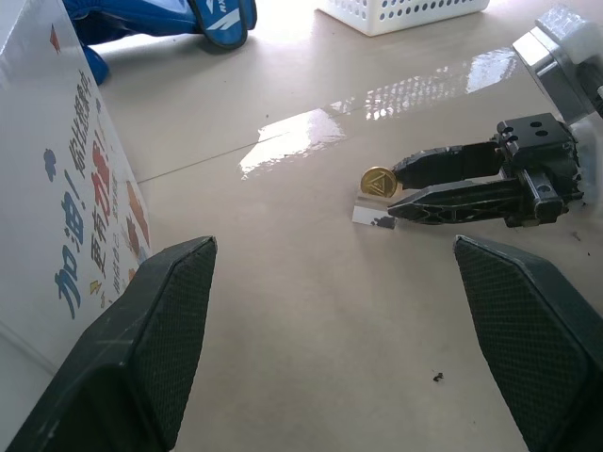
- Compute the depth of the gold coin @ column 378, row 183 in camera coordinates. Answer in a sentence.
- The camera sees the gold coin @ column 378, row 183 at a depth of 267 mm.
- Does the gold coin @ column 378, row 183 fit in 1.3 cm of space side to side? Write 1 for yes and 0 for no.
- 0
